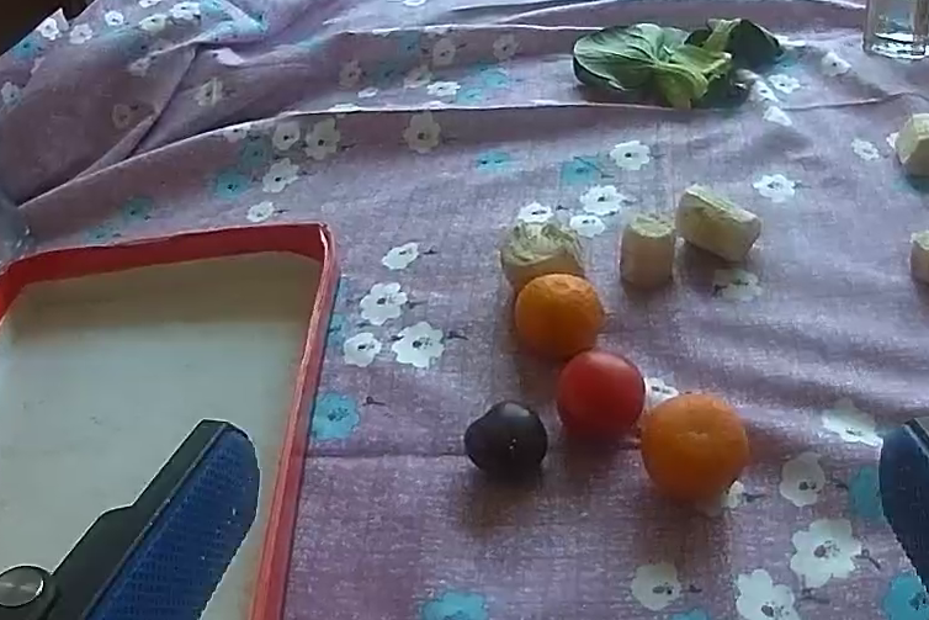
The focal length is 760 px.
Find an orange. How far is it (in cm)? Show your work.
Position in the image: (691, 439)
Edges: (641, 448), (748, 448)
Apparent size = 748 − 641 = 107 px
Real size ≈ 3.5 cm
Depth = focal length × real size / apparent size = 760 × 3.5 / 107 = 24.9 cm
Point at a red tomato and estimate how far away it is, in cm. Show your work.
Position in the image: (603, 395)
Edges: (556, 394), (645, 394)
Apparent size = 645 − 556 = 89 px
Real size ≈ 3.1 cm
Depth = focal length × real size / apparent size = 760 × 3.1 / 89 = 26.5 cm
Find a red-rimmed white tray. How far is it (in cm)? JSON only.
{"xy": [81, 366], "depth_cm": 30.9}
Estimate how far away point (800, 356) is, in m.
0.295
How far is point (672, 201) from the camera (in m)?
0.391
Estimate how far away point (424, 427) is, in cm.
27.9
